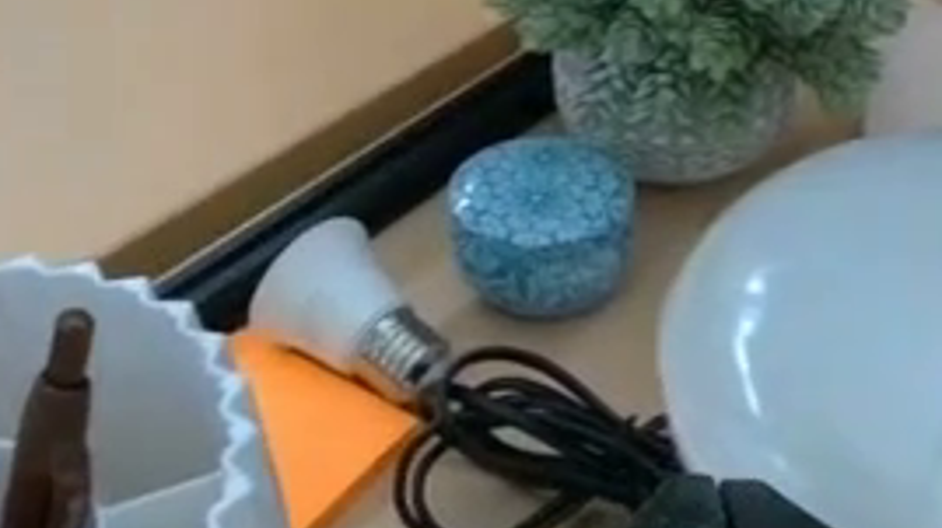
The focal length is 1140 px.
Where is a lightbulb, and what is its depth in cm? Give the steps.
Position in the image: (334, 309)
Endpoints: (275, 260), (447, 346)
Span in pixels = √((447 − 275)² + (346 − 260)²) = 192 px
Real span ≈ 5.7 cm
Distance from the camera = focal length × real span / span in pixels = 1140 × 5.7 / 192 = 33.8 cm
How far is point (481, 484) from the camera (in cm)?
33.2
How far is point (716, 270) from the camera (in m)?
0.151
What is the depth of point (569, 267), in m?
0.360
